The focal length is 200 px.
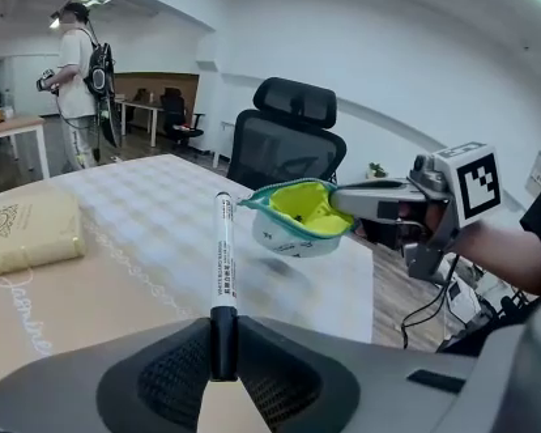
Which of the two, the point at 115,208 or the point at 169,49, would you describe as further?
the point at 169,49

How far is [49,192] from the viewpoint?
0.233m

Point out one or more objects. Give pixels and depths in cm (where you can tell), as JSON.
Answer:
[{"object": "cream book", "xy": [15, 234]}, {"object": "pouch", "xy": [302, 213], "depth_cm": 25.2}, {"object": "person", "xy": [80, 62]}]

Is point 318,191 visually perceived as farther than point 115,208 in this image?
No

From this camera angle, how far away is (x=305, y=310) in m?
0.308

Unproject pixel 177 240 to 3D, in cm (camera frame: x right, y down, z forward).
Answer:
(-17.0, 4.4, 33.3)

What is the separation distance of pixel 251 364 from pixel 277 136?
936 mm

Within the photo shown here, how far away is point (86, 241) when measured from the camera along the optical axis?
24.0cm

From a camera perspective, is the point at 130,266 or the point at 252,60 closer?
the point at 130,266

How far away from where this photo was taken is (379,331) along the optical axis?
133.4cm

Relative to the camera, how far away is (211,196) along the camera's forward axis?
51.9 cm

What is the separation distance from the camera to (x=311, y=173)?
0.940 meters

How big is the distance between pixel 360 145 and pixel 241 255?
284.0 centimetres

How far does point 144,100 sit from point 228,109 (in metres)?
2.311

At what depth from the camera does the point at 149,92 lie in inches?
135.72

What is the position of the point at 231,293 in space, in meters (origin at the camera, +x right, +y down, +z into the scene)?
(-0.023, 0.050, 0.120)

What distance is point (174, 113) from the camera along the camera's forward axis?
285.2 cm

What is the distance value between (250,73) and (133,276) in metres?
3.468
